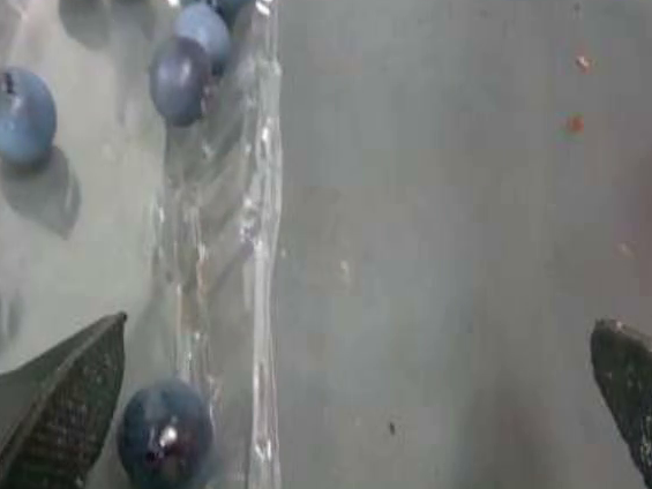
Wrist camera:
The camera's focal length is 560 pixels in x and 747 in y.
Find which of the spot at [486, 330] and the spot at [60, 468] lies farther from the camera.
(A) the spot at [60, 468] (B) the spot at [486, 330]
B
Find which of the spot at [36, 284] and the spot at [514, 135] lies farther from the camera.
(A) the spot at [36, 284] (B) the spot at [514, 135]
B
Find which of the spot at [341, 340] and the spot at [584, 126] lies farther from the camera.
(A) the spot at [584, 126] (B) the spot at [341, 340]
A
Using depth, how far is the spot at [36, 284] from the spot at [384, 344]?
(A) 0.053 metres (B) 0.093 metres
B
